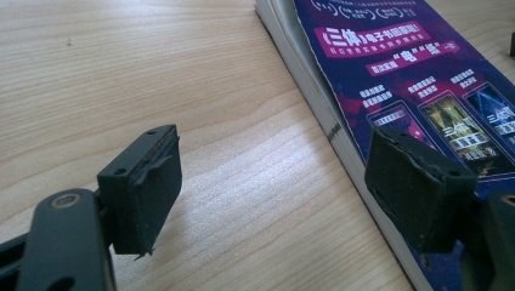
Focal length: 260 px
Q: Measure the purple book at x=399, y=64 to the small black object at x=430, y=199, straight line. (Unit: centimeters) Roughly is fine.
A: 14 cm
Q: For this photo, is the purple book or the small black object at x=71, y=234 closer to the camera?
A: the small black object
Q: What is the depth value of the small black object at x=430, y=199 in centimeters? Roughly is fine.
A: 8 cm
